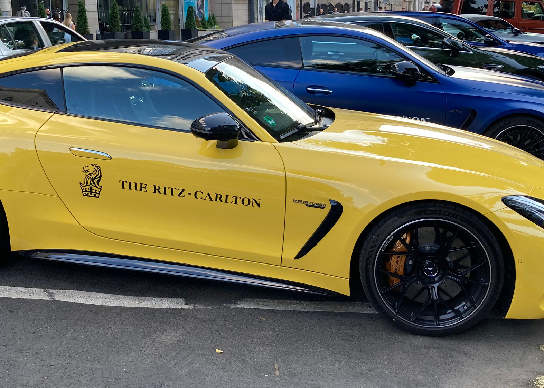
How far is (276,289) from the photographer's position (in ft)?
13.6

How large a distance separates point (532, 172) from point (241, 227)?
5.43ft

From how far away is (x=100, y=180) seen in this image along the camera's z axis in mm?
4083

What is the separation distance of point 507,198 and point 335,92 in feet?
11.5

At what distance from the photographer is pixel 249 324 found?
4.01 metres

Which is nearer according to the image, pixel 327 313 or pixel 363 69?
pixel 327 313

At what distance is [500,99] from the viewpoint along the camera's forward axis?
22.8 ft

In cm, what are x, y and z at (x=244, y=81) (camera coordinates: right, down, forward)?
(-17, -71, 450)

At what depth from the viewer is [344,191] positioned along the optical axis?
3811 mm

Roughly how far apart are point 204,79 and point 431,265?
1.63 metres

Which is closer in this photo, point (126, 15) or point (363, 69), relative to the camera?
point (363, 69)

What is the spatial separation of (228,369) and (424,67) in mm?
4443

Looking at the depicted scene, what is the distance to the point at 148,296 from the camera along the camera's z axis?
171 inches

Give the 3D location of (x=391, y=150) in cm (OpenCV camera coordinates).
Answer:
(66, -24, 402)

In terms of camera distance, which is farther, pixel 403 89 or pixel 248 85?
pixel 403 89

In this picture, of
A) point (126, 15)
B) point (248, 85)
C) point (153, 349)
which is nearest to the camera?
point (153, 349)

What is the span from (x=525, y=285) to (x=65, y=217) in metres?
2.56

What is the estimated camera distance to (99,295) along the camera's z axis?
14.2 ft

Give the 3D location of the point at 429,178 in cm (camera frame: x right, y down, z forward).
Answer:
(81, -8, 377)

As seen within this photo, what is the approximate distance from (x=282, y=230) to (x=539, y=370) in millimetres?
1440

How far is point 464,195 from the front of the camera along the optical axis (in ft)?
12.2

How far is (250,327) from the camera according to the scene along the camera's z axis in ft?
13.0

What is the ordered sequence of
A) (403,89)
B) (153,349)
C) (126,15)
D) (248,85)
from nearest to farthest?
(153,349) → (248,85) → (403,89) → (126,15)
